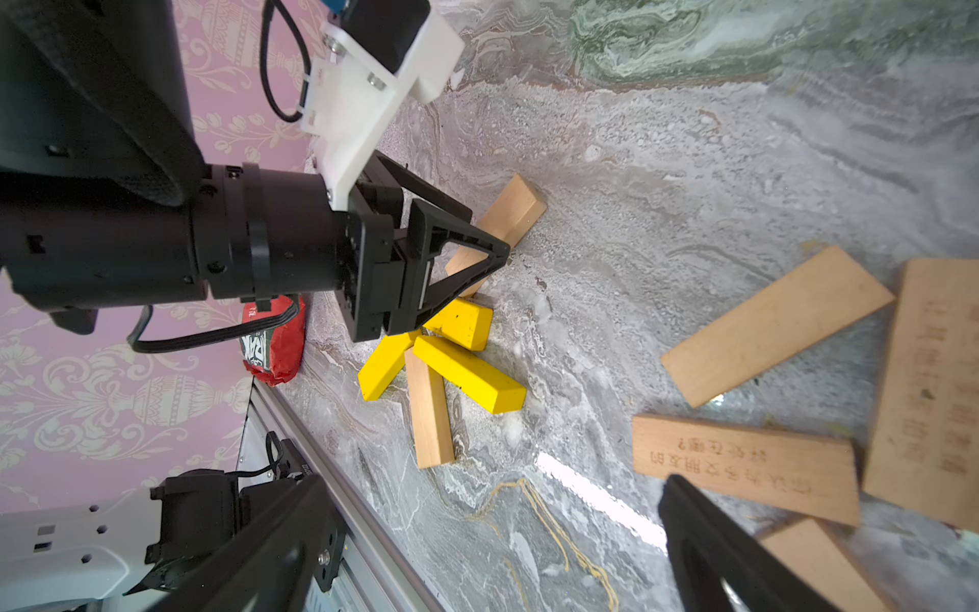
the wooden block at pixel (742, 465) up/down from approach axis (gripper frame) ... down by 28 millimeters
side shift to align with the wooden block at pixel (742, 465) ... right by 99 millimeters
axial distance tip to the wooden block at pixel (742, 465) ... 33 millimeters
